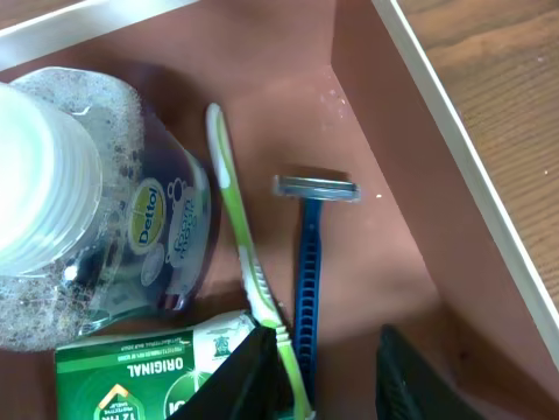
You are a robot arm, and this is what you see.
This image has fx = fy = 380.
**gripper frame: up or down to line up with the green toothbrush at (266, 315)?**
down

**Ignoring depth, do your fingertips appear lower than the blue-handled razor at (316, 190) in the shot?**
yes

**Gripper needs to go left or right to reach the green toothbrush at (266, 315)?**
left

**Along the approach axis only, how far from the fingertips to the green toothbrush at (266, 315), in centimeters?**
7.0

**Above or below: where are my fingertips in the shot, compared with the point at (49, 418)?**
above

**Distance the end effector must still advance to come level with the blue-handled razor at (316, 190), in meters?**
0.111

